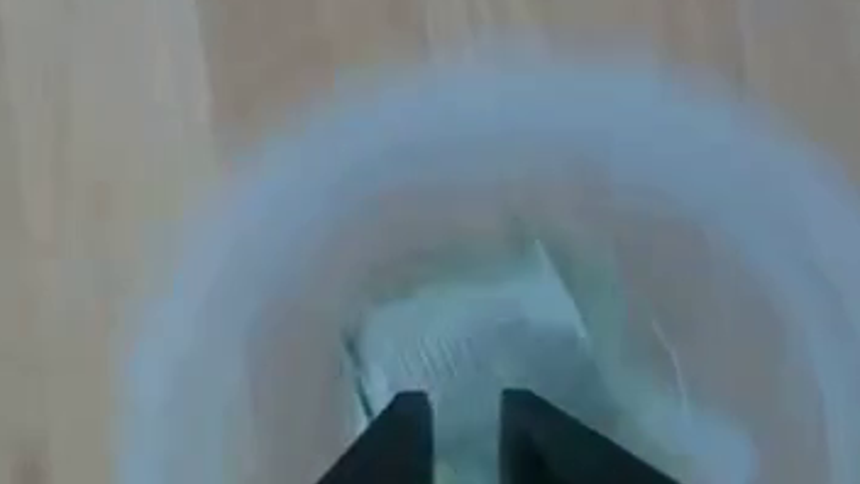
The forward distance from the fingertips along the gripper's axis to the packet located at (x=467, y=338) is 4.0 cm.
